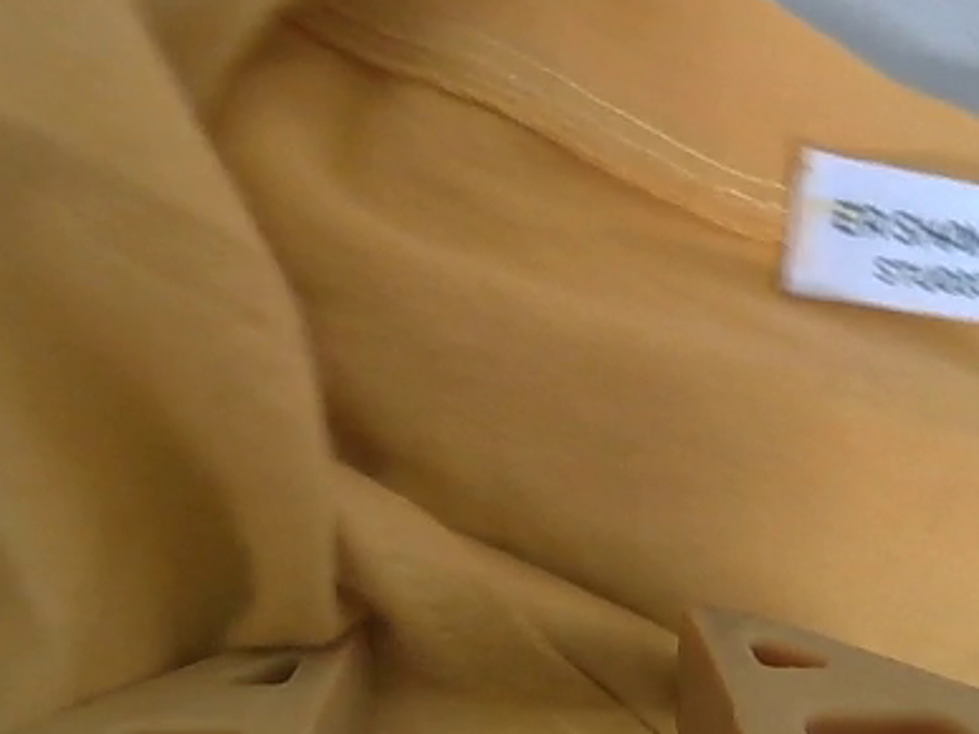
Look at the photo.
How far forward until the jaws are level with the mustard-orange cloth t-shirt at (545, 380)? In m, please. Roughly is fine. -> That'd be 0.02 m.
